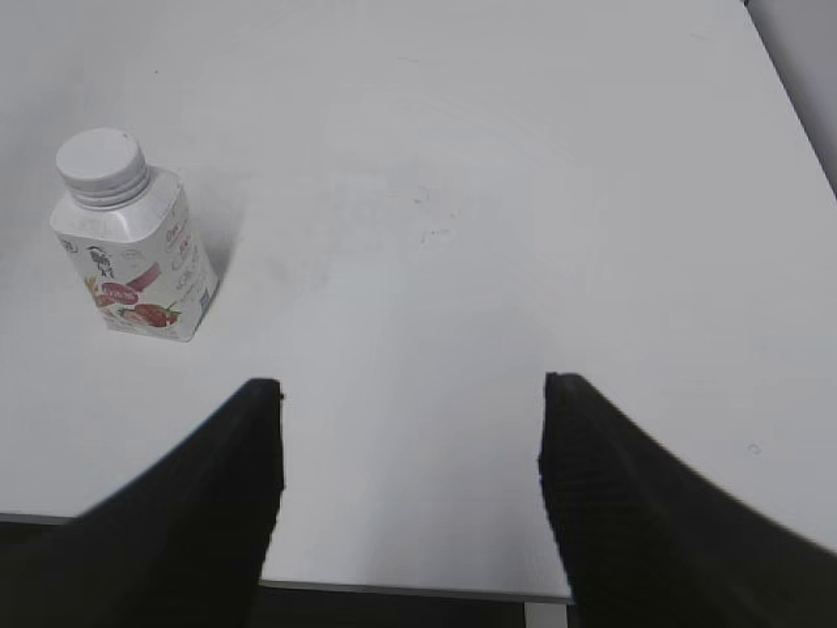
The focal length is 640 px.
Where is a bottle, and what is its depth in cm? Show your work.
Location: (135, 266)
Endpoints: (73, 267), (189, 209)
Span in pixels = √((189 - 73)² + (267 - 209)²) = 130 px
Real span ≈ 6.4 cm
Distance = focal length · real span / span in pixels = 640 · 6.4 / 130 = 31.5 cm
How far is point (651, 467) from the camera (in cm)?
8.5
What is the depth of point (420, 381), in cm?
38.0
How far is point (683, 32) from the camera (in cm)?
60.3
